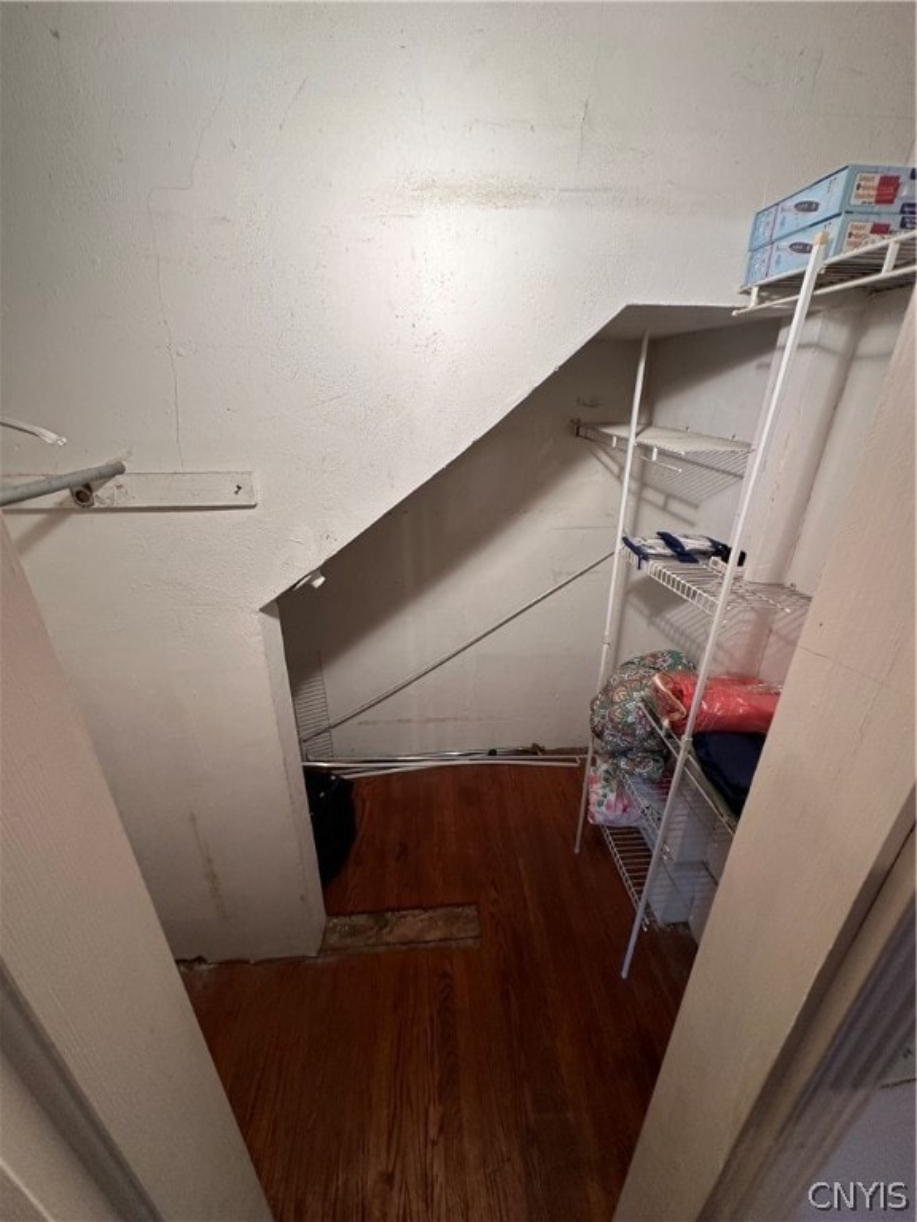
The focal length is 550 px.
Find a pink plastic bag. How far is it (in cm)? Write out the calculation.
Position in the image: (715, 702)
Opposite edges: (650, 696), (776, 708)
Size in the image = √((776 − 650)² + (708 − 696)²) = 127 px
True size ≈ 28.3 cm
Distance from the camera = focal length × true size / size in the image = 550 × 28.3 / 127 = 122.6 cm
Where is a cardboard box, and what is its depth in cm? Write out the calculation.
Position in the image: (838, 242)
Opposite edges: (745, 268), (911, 215)
Size in the image = √((911 − 745)² + (268 − 215)²) = 174 px
True size ≈ 28.7 cm
Distance from the camera = focal length × true size / size in the image = 550 × 28.7 / 174 = 90.7 cm
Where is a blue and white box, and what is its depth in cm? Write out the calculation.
Position in the image: (839, 199)
Opposite edges: (752, 225), (916, 177)
Size in the image = √((916 − 752)² + (225 − 177)²) = 171 px
True size ≈ 27.7 cm
Distance from the camera = focal length × true size / size in the image = 550 × 27.7 / 171 = 89.1 cm
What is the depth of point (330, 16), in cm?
87.1
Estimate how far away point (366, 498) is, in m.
1.124
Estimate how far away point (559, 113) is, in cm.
94.2
